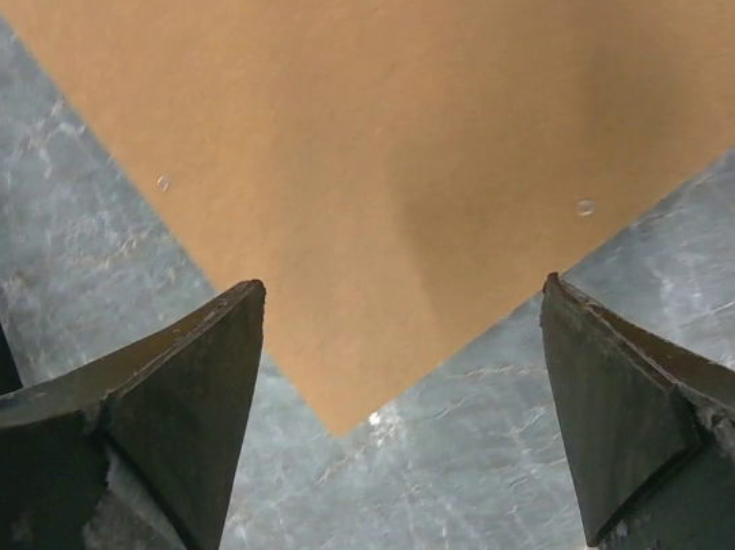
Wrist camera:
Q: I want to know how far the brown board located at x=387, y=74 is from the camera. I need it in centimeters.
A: 19.5
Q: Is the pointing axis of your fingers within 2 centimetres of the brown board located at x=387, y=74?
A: Yes.
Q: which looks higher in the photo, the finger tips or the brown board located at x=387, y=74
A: The brown board located at x=387, y=74.
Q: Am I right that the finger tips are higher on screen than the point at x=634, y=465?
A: Yes.
